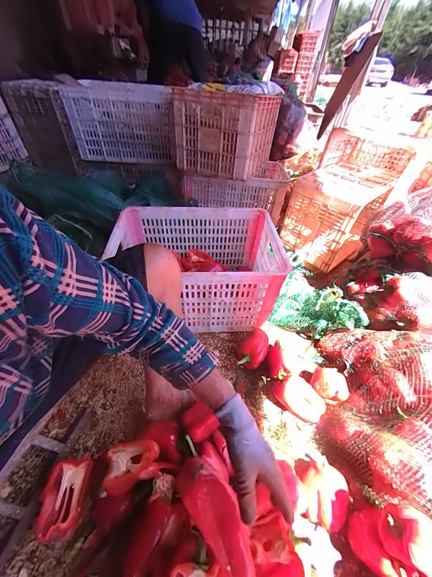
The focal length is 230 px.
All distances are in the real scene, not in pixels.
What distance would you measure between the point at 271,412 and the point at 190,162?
99.0cm

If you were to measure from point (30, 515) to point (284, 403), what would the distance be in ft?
1.977

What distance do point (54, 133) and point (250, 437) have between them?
1.915 meters

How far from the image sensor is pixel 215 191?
1101 mm

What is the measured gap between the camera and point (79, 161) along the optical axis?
4.931ft

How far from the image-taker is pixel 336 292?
80.1 centimetres

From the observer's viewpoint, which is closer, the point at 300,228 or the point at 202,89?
the point at 202,89

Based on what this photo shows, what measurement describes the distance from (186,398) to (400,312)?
0.683 metres

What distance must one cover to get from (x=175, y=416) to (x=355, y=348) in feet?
1.768

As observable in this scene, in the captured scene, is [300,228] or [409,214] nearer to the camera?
[409,214]

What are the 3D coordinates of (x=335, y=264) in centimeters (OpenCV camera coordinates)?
(59.0, -11.9, 112.0)

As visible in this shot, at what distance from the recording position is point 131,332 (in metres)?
0.316

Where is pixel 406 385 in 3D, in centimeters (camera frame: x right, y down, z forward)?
(45.0, 22.7, 53.4)

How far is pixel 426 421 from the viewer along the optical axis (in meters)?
0.465

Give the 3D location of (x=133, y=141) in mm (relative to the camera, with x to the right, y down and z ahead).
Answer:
(-394, -697, 1074)

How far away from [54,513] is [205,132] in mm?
1166

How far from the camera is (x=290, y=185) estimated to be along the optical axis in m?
1.370

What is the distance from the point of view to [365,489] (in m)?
0.476

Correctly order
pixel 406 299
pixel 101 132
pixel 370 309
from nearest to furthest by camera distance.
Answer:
pixel 406 299 < pixel 370 309 < pixel 101 132

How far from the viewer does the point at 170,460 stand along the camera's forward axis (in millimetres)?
489

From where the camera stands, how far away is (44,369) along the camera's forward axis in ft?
1.147

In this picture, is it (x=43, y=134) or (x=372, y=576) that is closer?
(x=372, y=576)

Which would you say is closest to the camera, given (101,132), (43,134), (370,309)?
(370,309)
